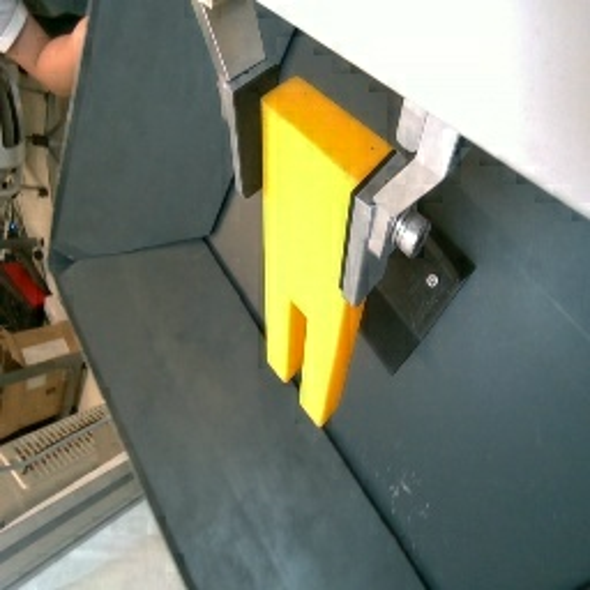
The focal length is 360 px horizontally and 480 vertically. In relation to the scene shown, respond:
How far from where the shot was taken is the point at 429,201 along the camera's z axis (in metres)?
0.358

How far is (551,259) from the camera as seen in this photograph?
0.997 ft

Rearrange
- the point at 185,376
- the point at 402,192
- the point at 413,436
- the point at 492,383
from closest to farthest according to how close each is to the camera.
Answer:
the point at 402,192
the point at 492,383
the point at 413,436
the point at 185,376

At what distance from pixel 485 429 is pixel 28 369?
95.23 inches

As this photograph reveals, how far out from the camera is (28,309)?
2621 millimetres

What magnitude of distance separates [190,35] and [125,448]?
39.2 cm

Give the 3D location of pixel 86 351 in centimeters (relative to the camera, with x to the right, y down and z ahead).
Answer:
(-28.3, 6.0, 50.2)

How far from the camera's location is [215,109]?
456 mm

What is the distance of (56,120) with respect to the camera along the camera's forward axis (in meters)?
2.040

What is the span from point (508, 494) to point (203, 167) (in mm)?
452

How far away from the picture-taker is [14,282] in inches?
102.46

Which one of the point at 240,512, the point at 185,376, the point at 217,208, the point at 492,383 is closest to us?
the point at 492,383

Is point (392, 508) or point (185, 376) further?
point (185, 376)

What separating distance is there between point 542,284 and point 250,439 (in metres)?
0.335

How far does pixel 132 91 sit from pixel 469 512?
529 mm

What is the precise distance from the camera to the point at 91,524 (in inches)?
17.44

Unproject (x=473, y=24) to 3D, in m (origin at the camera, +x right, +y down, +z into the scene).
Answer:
(0.033, -0.036, 0.063)

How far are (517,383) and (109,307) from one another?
1.676ft

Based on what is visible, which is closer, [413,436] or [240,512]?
[413,436]

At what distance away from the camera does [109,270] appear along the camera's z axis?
541mm

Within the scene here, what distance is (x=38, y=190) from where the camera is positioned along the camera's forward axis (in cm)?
242.9

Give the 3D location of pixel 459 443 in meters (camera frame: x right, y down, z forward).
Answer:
(0.174, 0.113, 0.363)

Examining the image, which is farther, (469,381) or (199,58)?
(199,58)
